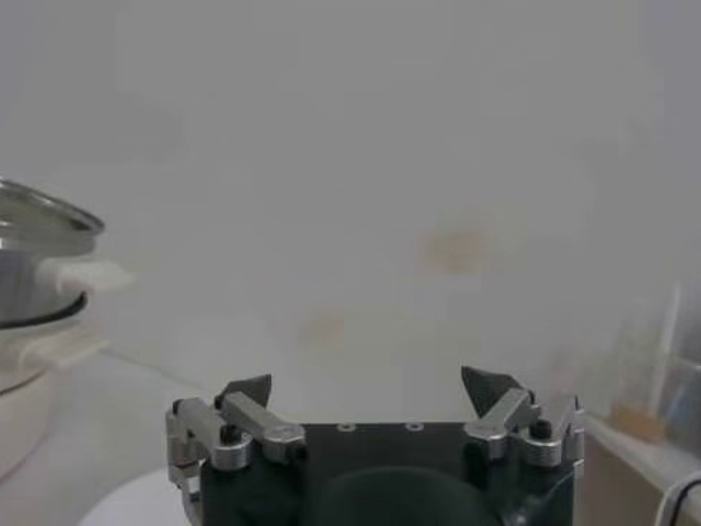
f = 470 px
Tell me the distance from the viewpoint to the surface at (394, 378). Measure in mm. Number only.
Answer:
711
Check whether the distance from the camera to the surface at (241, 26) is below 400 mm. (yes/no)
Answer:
no
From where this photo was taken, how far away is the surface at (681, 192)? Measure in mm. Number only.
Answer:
687
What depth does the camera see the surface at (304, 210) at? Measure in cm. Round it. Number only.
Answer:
69
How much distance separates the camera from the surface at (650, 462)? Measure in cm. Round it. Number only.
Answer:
54
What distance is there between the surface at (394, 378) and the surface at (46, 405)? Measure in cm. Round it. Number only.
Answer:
45
